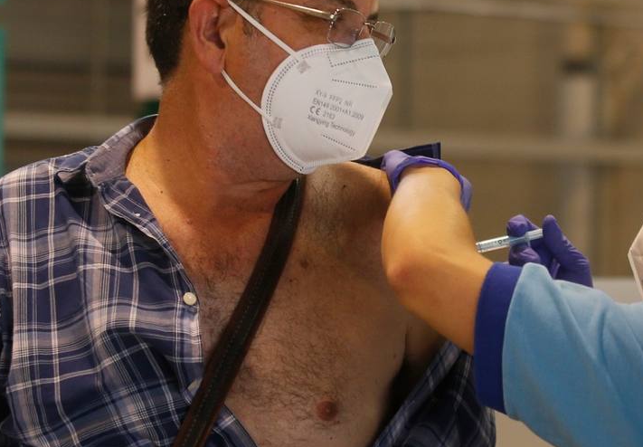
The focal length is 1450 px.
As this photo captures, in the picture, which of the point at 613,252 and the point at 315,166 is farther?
the point at 613,252

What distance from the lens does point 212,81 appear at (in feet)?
5.66

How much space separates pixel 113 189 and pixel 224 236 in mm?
145

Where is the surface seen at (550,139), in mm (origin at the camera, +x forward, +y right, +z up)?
(6860, 1092, 400)

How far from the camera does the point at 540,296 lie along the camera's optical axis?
46.8 inches

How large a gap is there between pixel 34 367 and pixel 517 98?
18.5 feet

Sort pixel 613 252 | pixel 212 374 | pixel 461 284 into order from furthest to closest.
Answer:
1. pixel 613 252
2. pixel 212 374
3. pixel 461 284

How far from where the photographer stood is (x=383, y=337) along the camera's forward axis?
170 centimetres

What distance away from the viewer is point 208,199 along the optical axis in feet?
5.67

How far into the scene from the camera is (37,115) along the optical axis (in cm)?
558

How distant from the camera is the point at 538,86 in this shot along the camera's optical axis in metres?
6.96

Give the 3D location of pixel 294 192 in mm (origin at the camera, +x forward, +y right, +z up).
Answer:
(1768, -33, 38)

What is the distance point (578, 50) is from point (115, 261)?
5428 millimetres

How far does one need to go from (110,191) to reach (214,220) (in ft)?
0.43

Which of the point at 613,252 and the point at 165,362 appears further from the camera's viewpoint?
the point at 613,252

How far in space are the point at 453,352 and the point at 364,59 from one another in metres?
0.36

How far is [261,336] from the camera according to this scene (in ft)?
5.46

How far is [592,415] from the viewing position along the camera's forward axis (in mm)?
1179

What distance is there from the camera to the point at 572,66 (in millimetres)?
6794

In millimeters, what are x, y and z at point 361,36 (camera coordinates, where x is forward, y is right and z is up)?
(1683, 46, 217)

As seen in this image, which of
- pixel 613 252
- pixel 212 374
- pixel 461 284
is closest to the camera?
pixel 461 284

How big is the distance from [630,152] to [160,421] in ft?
16.8

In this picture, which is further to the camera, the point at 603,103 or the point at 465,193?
the point at 603,103
